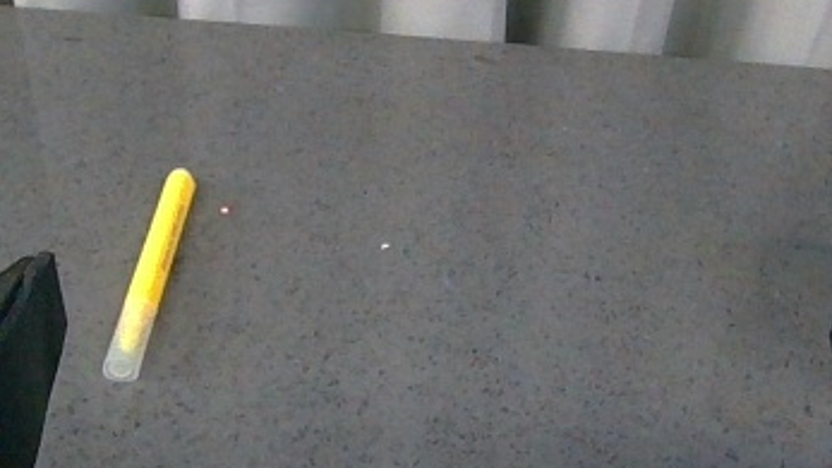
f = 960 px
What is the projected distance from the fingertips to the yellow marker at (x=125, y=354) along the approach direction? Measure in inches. 8.6 in forward.
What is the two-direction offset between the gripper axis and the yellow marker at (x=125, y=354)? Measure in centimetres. Move the gripper 10.5 cm to the left and 23.0 cm down.
